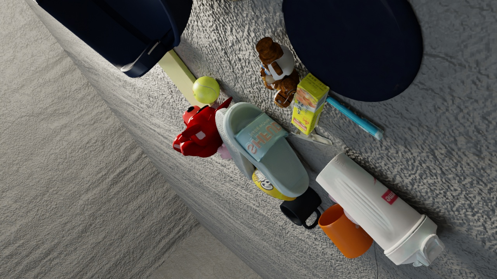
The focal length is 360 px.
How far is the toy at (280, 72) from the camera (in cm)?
56.3
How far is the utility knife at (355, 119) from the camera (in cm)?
55.1
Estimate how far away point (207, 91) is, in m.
0.82
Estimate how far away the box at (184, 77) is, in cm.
98.4
